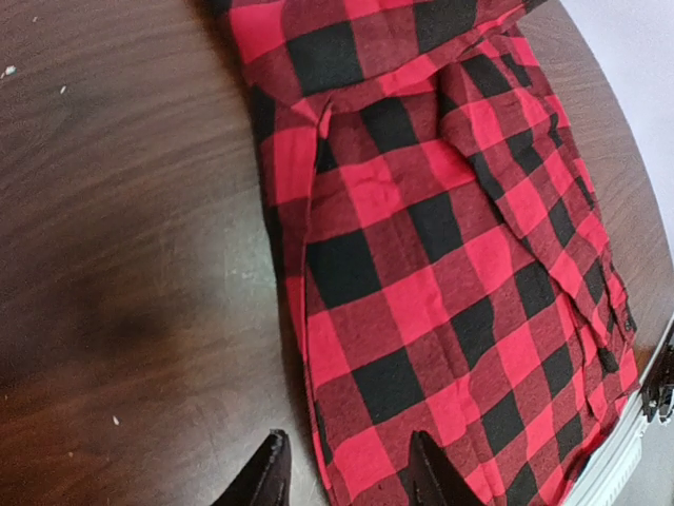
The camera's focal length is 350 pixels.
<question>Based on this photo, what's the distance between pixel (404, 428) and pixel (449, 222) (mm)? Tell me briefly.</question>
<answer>The real-world distance between pixel (404, 428) and pixel (449, 222) is approximately 141 mm.</answer>
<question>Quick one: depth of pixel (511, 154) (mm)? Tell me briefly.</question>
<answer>In this image, the depth of pixel (511, 154) is roughly 269 mm.</answer>
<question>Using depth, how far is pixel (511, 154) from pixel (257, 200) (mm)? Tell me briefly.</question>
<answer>Pixel (511, 154) and pixel (257, 200) are 212 mm apart.</answer>
